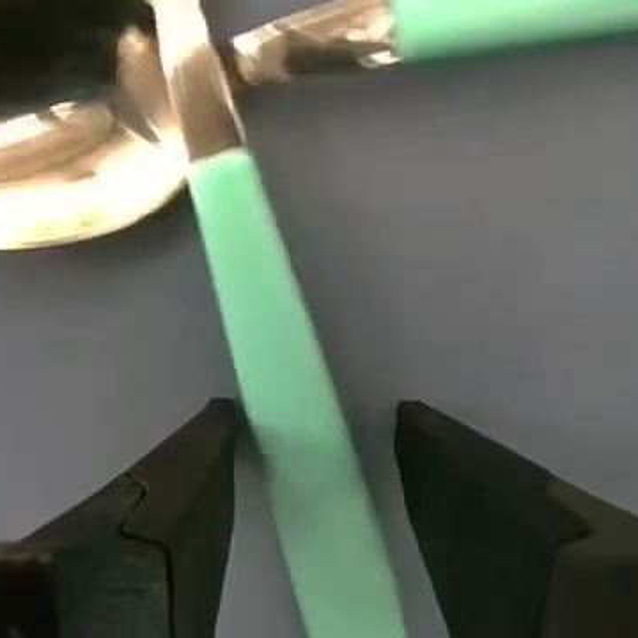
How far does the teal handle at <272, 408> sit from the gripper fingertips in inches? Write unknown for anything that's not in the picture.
0.7 inches
